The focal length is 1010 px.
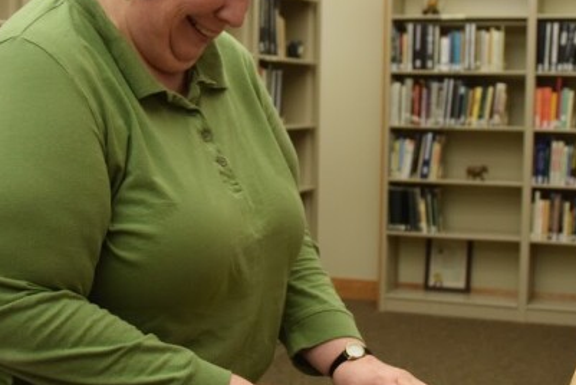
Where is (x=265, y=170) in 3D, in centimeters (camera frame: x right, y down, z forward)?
(-3, -3, 119)

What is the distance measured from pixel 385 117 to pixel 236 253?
4704mm

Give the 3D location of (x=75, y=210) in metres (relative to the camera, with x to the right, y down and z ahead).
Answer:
(-0.19, 0.02, 0.93)

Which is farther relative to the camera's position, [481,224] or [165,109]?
[481,224]

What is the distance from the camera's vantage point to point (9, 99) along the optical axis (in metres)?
0.93

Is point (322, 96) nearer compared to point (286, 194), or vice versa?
point (286, 194)

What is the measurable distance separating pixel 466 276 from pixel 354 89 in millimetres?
1325

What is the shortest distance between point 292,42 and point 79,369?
502 centimetres

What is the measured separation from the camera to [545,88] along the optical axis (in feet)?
18.0

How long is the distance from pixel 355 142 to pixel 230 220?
516cm

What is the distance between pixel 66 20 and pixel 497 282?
5148 mm

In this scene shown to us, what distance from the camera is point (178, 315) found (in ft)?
3.45

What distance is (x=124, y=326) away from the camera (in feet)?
3.11

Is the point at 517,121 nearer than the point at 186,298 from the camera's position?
No

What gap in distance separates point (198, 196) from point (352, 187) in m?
5.21

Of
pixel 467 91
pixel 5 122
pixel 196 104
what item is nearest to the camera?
pixel 5 122

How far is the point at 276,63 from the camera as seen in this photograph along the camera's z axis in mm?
5669

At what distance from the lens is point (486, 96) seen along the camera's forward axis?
222 inches

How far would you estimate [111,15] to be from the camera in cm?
107

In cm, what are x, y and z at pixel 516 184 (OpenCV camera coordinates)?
(126, -4, 553)

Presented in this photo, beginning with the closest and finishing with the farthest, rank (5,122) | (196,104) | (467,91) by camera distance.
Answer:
(5,122), (196,104), (467,91)

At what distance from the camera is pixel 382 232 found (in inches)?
227

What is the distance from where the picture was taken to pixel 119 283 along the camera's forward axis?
100 cm
